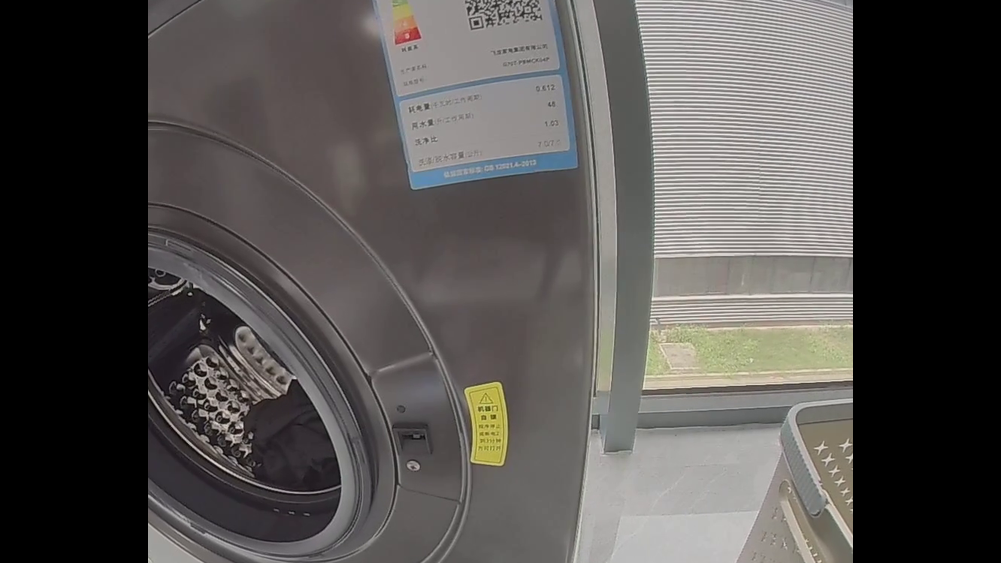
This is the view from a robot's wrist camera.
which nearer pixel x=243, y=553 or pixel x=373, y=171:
Pixel x=373, y=171
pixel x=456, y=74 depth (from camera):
14.7 cm
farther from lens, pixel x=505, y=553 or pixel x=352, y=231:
Pixel x=505, y=553
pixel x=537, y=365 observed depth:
18.4 cm
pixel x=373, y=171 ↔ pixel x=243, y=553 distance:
41.3 cm
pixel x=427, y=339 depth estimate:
18.4 cm
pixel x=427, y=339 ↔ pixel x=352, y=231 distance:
6.1 cm
